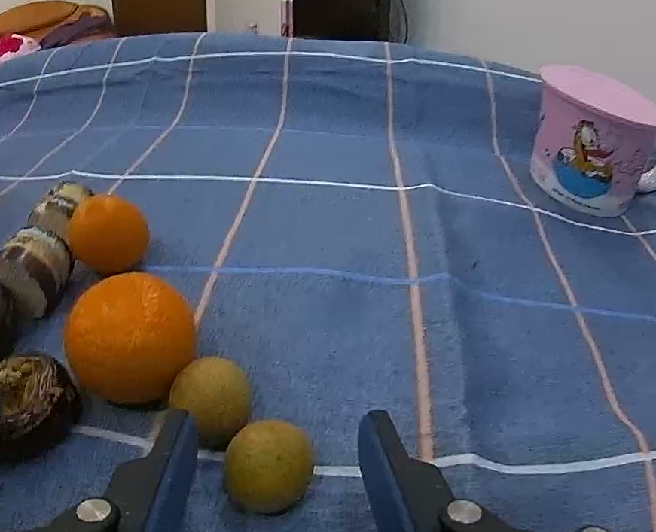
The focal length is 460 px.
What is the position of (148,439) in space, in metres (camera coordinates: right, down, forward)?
(-0.058, 0.056, 0.135)

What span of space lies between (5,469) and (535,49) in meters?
1.317

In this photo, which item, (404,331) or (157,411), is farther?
(404,331)

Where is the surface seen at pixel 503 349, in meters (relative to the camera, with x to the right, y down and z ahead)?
(0.073, 0.033, 0.179)

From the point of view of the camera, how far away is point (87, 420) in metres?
0.136

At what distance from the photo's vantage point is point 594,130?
0.841 feet

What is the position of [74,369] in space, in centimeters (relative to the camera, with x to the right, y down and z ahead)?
(-8.2, 3.3, 13.2)

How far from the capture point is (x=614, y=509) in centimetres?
11.7

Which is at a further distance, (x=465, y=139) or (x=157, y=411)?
(x=465, y=139)

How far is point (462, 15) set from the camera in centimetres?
125.6

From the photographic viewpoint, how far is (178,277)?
0.201m

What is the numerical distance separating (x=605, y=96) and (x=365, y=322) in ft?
0.799

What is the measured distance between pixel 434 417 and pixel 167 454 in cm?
8.8

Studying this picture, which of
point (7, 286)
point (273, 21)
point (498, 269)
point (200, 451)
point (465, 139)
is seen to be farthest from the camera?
point (273, 21)

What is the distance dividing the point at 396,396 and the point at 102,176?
240 millimetres

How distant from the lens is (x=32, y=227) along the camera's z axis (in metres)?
0.180

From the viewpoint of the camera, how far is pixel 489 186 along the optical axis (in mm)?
298

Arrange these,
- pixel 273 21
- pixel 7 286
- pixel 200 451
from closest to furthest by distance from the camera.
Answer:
pixel 200 451
pixel 7 286
pixel 273 21

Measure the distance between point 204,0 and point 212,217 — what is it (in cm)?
449.7

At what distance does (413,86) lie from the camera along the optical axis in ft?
1.211

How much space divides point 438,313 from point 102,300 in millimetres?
128

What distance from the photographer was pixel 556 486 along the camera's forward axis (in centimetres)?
12.6

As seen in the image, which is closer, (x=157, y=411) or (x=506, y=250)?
(x=157, y=411)
